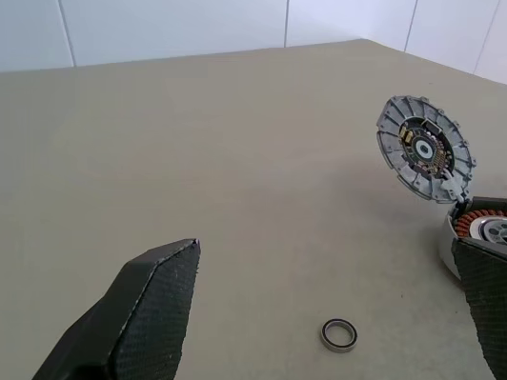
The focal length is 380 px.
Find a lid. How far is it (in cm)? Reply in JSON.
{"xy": [422, 144], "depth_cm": 28.4}
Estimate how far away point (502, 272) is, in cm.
8.0
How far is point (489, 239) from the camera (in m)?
0.245
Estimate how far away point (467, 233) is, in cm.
25.2
